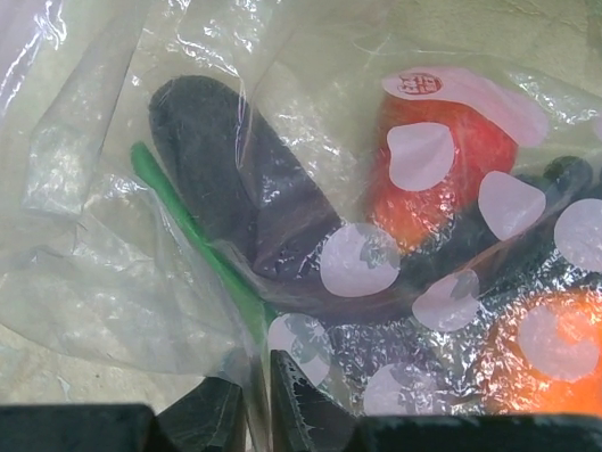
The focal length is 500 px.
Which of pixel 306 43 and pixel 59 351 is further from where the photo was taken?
pixel 306 43

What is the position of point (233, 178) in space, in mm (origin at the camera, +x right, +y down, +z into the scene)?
(-24, -17, 172)

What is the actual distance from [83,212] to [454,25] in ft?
0.632

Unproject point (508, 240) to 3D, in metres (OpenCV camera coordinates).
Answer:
(0.070, 0.005, 0.172)

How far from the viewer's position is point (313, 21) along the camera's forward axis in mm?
237

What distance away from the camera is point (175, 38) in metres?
0.226

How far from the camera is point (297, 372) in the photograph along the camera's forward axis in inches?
4.61

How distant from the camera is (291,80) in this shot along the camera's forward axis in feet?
0.766

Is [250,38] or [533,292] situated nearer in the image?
[533,292]

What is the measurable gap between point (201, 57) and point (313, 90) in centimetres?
5.4

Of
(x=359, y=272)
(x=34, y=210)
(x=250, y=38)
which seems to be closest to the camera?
(x=359, y=272)

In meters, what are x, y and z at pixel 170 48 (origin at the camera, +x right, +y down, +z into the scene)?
(-0.061, -0.082, 0.225)

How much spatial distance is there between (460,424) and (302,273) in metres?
0.128

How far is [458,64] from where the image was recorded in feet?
0.787

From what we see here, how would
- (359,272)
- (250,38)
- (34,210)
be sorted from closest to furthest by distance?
(359,272) → (34,210) → (250,38)

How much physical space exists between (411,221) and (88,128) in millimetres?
145

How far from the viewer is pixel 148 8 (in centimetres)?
22.5

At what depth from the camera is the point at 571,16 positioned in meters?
0.248

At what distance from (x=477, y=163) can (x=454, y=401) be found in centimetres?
8.1

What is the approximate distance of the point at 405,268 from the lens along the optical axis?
165 millimetres

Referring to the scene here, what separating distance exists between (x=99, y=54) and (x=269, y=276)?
0.136 m

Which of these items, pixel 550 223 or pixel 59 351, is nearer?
pixel 550 223

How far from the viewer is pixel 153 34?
0.225 metres
